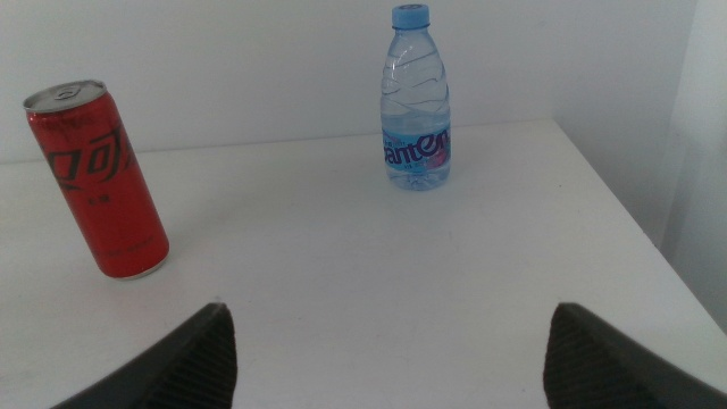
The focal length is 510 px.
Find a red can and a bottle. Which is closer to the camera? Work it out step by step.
Red can: at (74, 119), depth ≈ 33.7 cm
Bottle: at (415, 90), depth ≈ 44.6 cm
Comparison: 33.7 < 44.6
Closer to the camera: red can
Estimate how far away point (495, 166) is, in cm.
53.0
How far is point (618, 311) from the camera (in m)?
0.335
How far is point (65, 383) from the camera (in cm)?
32.6
